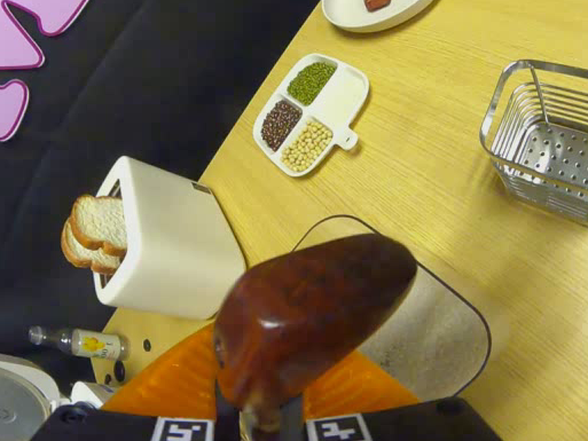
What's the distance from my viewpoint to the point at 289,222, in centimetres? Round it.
43 centimeters

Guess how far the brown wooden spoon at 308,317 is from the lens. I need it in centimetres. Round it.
7 centimeters

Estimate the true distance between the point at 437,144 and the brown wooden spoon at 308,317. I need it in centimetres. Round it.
30 centimeters

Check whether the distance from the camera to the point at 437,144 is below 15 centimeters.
No

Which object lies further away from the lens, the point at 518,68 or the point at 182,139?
The point at 182,139

